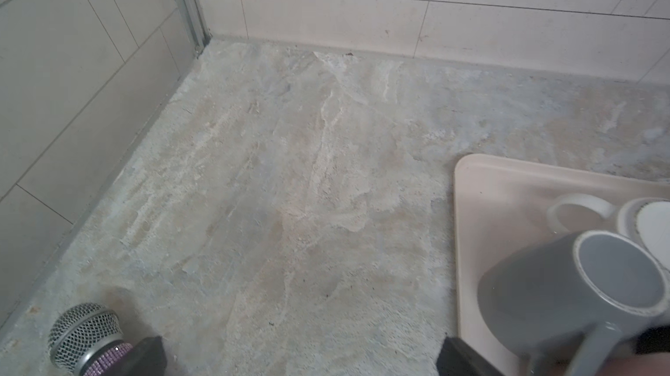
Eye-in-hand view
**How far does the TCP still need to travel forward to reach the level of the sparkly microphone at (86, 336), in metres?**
The sparkly microphone at (86, 336) is 0.100 metres ahead.

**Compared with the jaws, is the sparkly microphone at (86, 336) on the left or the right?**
From what I can see, left.

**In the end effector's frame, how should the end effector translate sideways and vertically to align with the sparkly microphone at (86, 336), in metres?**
Move the gripper 0.170 metres to the left and 0.119 metres down.

